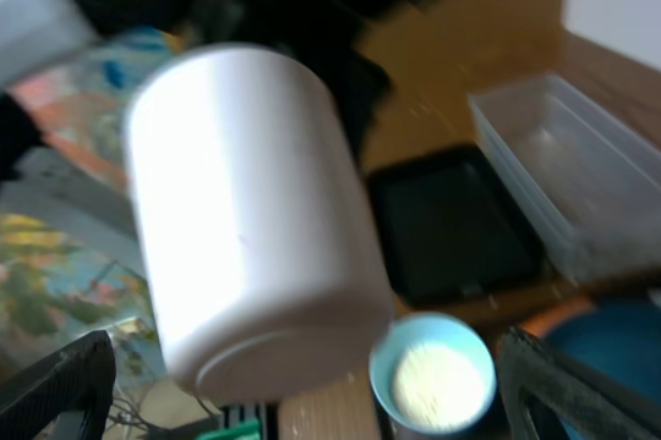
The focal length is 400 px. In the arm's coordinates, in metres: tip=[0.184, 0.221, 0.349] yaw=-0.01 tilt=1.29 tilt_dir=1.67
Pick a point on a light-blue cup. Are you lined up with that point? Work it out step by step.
Light-blue cup: pixel (425, 328)
Going straight down, the gripper lands at: (305, 363)
Offset right in the picture ≈ 0.020 m
Offset up in the picture ≈ 0.201 m
Picture right, in the arm's axes = (cos(yaw), sin(yaw)) = (cos(-0.01), sin(-0.01)) = (1.000, -0.010)
Picture up, in the arm's axes = (-sin(yaw), cos(yaw)) = (0.010, 1.000)
Move = offset right × picture right + offset up × picture up = 0.020 × (1.000, -0.010) + 0.201 × (0.010, 1.000) = (0.022, 0.201) m
Goal = tip + move = (0.184, 0.221) + (0.022, 0.201) = (0.206, 0.422) m
Distance to move = √(0.022² + 0.201²) = 0.202 m
Lined up (within 0.02 m)? 0.202 ≥ 0.02, so no
